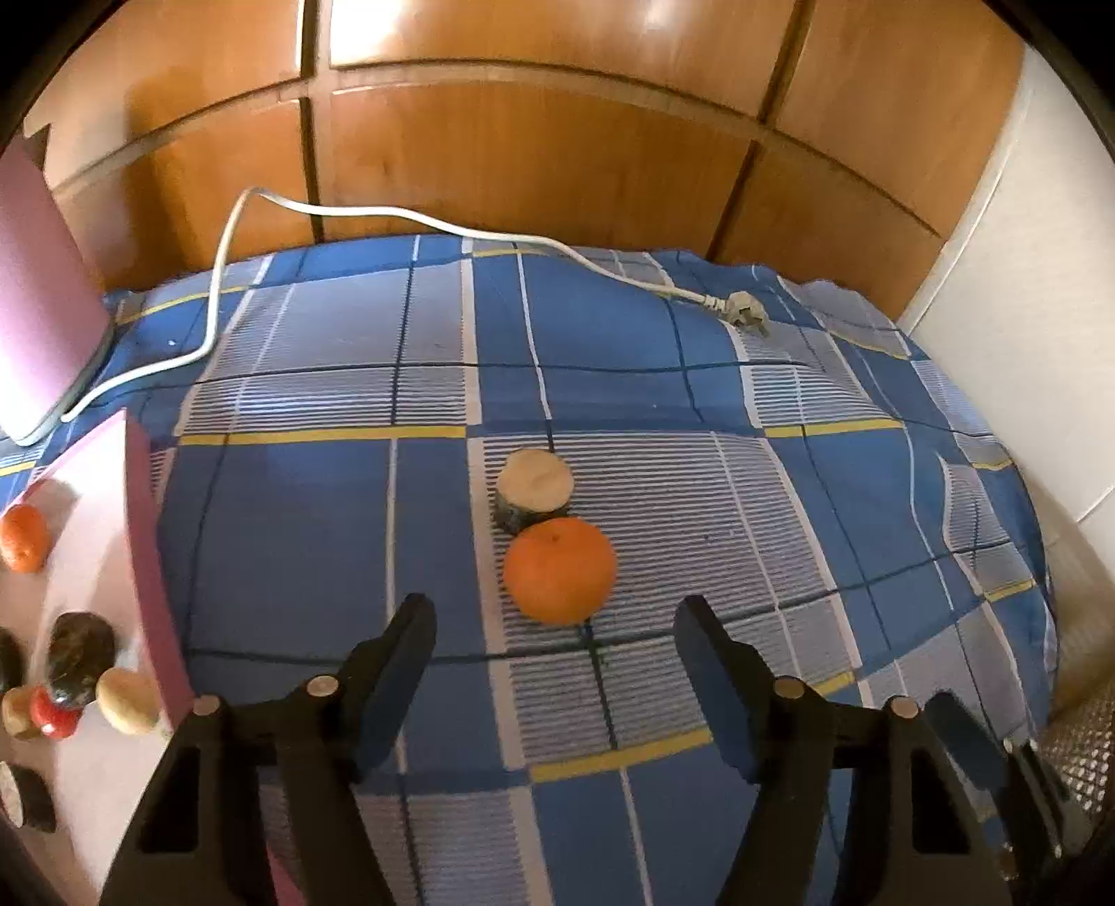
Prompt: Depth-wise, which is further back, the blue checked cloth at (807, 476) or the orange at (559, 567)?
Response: blue checked cloth

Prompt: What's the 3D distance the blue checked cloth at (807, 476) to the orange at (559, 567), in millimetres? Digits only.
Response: 183

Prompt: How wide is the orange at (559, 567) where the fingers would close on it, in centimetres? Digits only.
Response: 3.9

